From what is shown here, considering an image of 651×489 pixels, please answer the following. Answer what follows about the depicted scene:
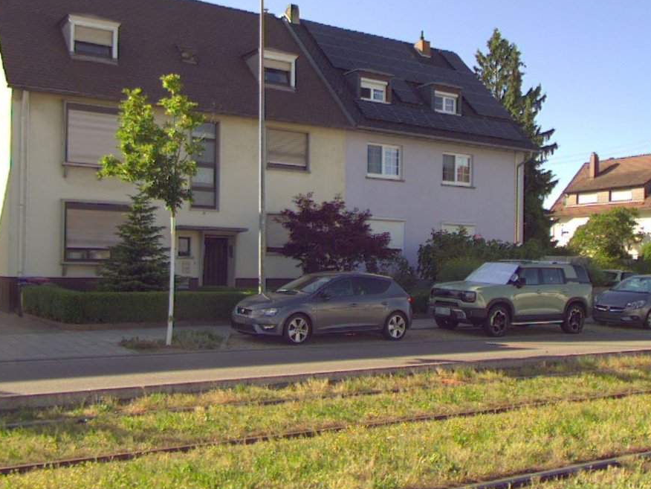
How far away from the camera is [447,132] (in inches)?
1183

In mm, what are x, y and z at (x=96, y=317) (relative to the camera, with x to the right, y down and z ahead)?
(-5303, 1622, 16531)

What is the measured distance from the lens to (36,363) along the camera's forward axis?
1058cm

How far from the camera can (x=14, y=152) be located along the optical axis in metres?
20.8

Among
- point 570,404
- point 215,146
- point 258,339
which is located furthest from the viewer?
point 215,146

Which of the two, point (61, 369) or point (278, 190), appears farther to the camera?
point (278, 190)

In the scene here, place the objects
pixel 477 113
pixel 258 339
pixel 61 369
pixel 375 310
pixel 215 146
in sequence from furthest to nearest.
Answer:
pixel 477 113, pixel 215 146, pixel 375 310, pixel 258 339, pixel 61 369

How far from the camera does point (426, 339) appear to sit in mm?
15462

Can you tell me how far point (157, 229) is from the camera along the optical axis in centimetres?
1978

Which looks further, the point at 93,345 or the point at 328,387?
the point at 93,345

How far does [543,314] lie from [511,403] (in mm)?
11435

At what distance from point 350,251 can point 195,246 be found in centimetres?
531

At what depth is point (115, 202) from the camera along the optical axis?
19794mm

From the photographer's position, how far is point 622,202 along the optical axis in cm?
6357

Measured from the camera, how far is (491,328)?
18.2 meters

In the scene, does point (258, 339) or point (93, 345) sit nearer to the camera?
point (93, 345)

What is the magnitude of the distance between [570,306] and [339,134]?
11.4 m

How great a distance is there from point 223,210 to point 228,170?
1.34 metres

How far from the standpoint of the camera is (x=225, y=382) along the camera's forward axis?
28.8ft

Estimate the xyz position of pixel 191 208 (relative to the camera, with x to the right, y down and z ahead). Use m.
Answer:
(-4.51, -1.14, 24.16)

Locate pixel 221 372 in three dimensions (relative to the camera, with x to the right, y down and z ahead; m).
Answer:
(-1.42, 1.68, 9.85)

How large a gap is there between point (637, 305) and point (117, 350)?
1563cm

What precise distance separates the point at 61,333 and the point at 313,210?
10332 millimetres
